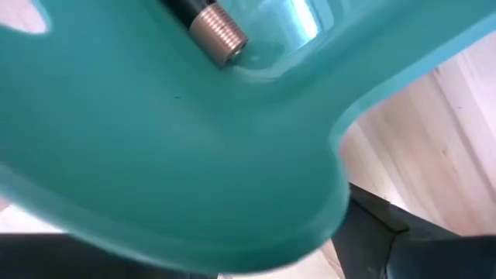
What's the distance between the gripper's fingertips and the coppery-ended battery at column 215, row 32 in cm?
7 cm.
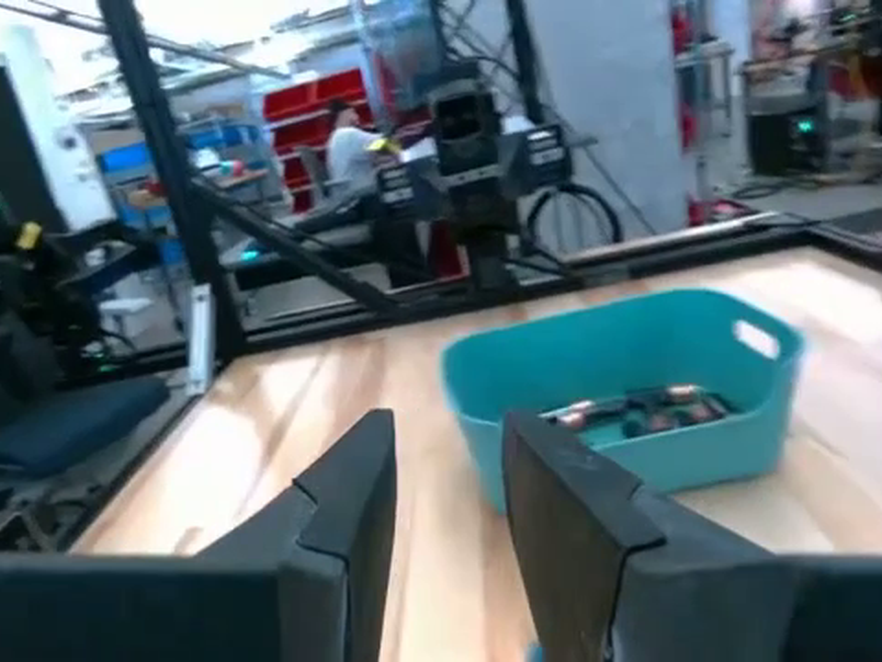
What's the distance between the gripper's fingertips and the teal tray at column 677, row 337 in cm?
39 cm.
